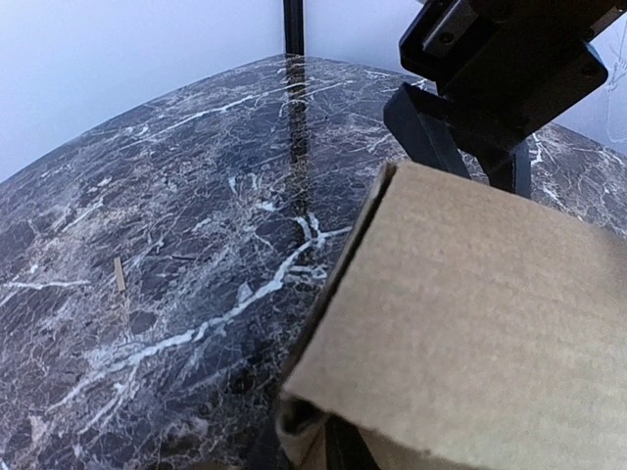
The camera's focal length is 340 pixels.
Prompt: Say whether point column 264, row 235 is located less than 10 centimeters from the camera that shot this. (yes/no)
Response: no

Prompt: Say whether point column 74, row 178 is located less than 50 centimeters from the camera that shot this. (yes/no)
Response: yes

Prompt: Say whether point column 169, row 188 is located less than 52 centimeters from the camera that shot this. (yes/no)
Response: yes

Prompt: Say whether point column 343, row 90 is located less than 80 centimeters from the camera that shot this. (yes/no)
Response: yes

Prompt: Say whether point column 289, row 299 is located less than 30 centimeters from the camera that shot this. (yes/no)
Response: yes

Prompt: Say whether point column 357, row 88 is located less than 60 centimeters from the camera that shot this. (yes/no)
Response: yes

